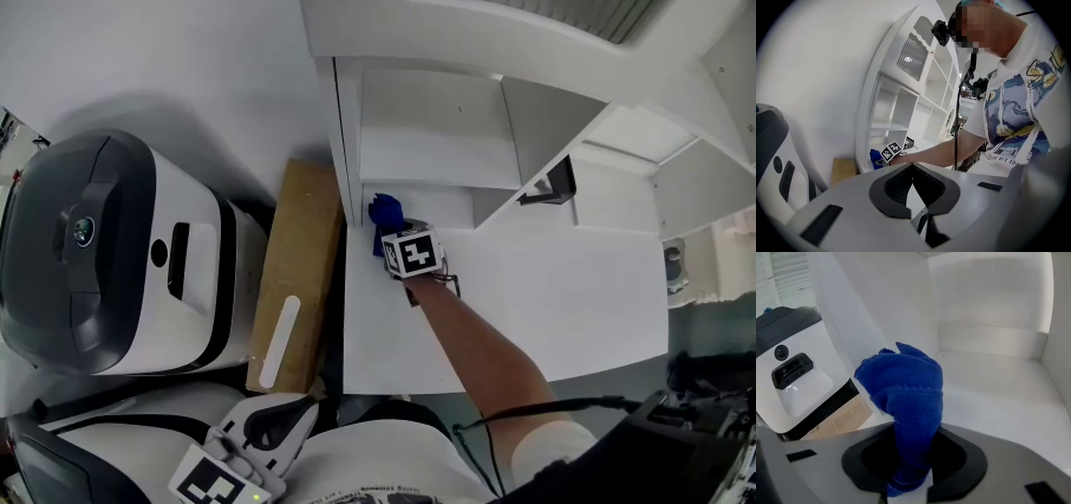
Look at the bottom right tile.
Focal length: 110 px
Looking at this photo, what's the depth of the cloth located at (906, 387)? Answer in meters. 0.08
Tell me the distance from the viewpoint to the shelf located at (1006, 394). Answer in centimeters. 12
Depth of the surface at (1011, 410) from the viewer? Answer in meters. 0.11
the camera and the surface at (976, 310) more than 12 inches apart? no
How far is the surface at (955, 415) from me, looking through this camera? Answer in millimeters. 129
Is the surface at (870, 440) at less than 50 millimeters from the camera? no
